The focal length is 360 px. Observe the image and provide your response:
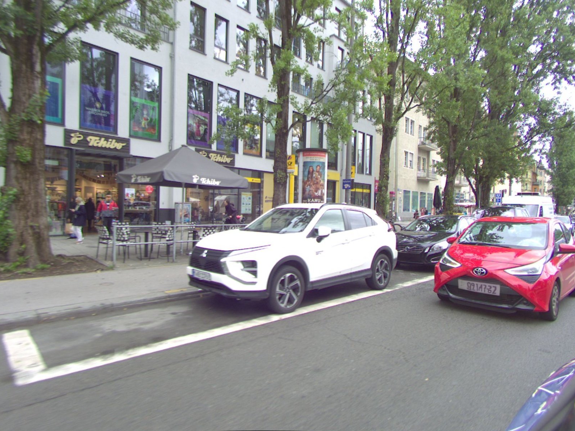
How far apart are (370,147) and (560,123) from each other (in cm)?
1321

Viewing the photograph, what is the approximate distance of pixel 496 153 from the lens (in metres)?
27.5

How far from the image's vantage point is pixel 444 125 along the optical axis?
81.5 ft

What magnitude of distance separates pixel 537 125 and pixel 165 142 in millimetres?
26630

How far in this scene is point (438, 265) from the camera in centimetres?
620

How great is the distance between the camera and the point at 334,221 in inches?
270

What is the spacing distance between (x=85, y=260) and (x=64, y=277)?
194cm

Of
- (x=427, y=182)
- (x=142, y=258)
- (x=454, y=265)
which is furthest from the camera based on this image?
(x=427, y=182)

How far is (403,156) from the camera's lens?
42.4m

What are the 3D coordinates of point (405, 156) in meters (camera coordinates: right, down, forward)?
(13.80, -6.64, 42.86)

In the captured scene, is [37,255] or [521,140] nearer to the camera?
[37,255]

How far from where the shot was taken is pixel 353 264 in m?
6.44

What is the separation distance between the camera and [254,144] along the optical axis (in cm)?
2148

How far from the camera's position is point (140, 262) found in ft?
28.1

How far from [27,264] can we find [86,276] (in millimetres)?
1581

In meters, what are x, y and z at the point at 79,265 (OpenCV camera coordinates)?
(-4.77, 1.12, 7.90)

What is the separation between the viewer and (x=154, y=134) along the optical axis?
16835 millimetres

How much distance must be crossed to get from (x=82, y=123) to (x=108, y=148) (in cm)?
137

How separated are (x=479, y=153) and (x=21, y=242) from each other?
28.2 metres

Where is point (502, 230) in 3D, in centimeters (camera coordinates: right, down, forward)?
(420, 28, 731)

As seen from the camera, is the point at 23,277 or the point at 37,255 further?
the point at 37,255

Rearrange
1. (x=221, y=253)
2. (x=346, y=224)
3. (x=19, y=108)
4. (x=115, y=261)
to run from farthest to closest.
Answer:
(x=115, y=261) > (x=19, y=108) > (x=346, y=224) > (x=221, y=253)

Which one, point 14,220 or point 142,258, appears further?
point 142,258
